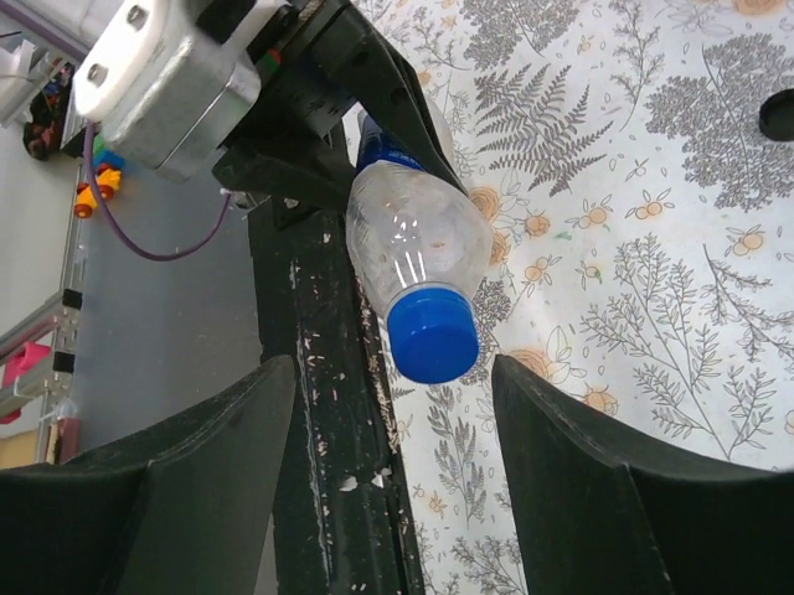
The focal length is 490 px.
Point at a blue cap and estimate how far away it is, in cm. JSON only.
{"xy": [431, 327], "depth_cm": 15.5}
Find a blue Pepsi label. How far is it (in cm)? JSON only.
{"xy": [379, 148], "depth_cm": 23.2}
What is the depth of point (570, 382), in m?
0.325
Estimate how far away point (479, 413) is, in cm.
35.3
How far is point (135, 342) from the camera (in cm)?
64.0
